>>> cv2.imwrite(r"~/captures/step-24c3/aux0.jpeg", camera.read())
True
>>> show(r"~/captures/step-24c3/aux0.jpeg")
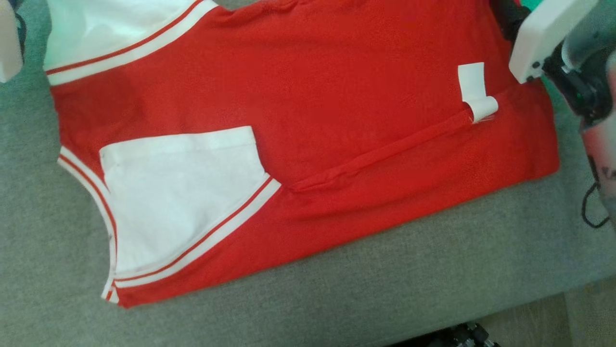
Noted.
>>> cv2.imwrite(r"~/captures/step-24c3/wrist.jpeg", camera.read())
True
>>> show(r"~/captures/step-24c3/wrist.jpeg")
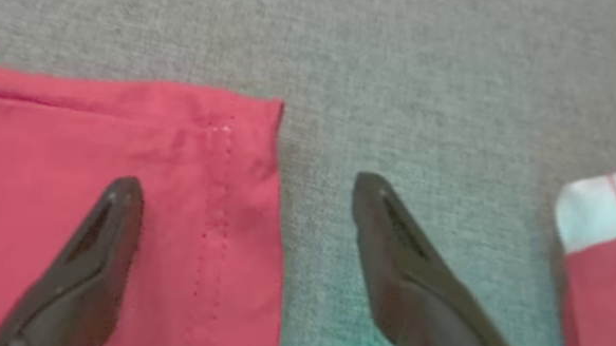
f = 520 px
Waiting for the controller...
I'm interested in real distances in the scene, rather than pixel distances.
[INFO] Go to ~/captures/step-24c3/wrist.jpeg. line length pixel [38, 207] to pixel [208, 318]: 0.044 m.
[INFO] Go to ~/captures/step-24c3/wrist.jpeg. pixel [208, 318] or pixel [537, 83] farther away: Pixel [537, 83].
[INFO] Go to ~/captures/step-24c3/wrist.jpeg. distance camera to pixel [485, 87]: 0.152 m.
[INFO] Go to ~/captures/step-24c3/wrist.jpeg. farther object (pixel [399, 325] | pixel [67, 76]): Pixel [67, 76].
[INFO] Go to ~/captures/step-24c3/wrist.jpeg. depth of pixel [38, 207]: 0.107 m.
